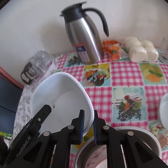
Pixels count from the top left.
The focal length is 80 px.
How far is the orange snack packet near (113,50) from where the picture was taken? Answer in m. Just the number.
0.304
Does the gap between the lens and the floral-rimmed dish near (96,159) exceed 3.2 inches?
yes
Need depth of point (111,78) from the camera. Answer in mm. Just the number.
286
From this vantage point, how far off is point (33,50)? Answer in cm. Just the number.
51.8
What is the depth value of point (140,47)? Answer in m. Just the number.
0.229
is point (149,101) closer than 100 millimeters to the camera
no
